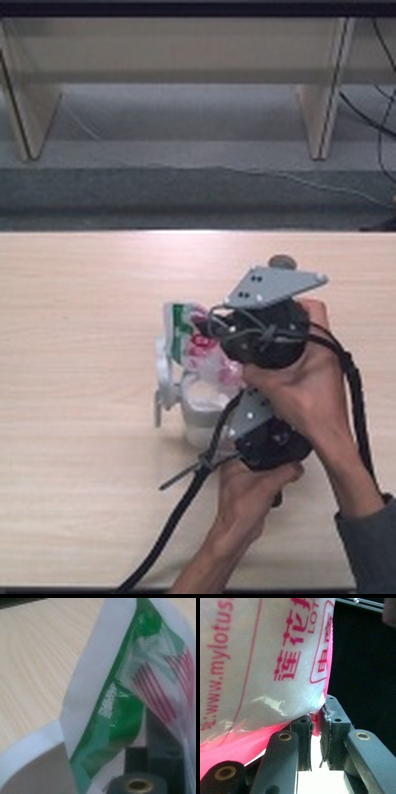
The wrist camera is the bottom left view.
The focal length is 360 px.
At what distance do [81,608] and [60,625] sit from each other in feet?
0.161

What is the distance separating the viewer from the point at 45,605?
20.17 inches

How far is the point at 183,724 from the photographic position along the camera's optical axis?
88 millimetres

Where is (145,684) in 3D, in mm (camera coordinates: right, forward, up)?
(14, 100, 3)

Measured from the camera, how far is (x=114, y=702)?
112 millimetres

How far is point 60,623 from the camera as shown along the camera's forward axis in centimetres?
48.7

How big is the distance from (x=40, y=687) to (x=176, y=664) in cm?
32.2

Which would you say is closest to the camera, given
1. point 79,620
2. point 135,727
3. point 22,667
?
point 135,727

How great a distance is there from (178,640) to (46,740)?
63 millimetres

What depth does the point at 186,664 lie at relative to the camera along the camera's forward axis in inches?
3.65

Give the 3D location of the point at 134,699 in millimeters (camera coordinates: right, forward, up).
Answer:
(11, 107, -1)

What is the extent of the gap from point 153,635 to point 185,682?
0.053 ft

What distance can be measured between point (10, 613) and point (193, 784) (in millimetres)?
462

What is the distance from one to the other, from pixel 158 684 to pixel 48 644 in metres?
0.373

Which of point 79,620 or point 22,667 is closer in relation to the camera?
point 22,667

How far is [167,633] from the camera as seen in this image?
0.095m

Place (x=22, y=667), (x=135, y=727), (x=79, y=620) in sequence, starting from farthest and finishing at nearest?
1. (x=79, y=620)
2. (x=22, y=667)
3. (x=135, y=727)

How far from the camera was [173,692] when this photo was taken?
9.3 centimetres

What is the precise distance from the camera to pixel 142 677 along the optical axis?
101 mm

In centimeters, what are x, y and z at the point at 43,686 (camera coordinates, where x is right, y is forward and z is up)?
(-5.8, 40.8, 1.1)

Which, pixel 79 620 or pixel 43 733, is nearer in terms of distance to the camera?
pixel 43 733

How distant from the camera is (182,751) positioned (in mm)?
80
